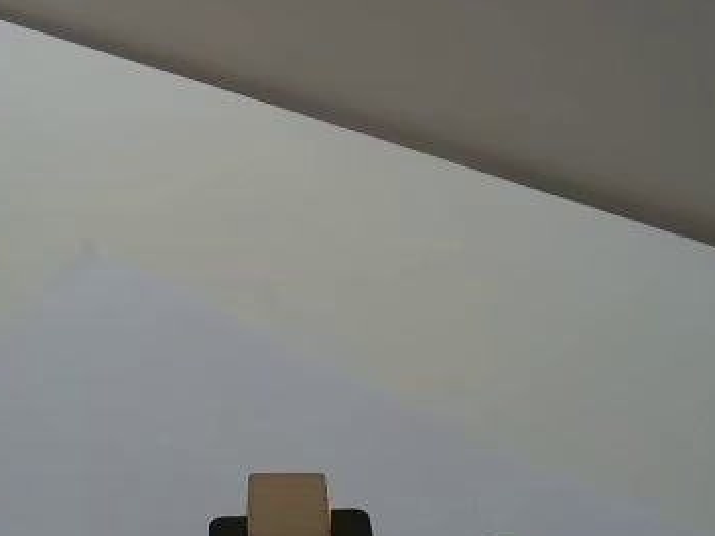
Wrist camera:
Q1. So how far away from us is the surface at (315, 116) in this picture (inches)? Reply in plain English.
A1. Relative to the camera, the surface at (315, 116) sits at a depth of 13.2 inches.

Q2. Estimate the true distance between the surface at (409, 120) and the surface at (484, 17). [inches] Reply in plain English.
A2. A string stretched from the surface at (409, 120) to the surface at (484, 17) would measure 2.0 inches.

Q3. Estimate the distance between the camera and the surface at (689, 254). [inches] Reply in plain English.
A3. The camera is separated from the surface at (689, 254) by 10.7 inches.

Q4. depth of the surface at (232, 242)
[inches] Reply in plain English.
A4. The estimated depth of the surface at (232, 242) from the camera is 10.2 inches.

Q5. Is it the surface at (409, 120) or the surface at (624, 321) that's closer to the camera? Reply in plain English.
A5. Weighing the surface at (409, 120) against the surface at (624, 321) for camera distance, the nearer is the surface at (624, 321).

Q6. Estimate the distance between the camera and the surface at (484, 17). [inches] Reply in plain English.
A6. The estimated depth of the surface at (484, 17) from the camera is 11.2 inches.

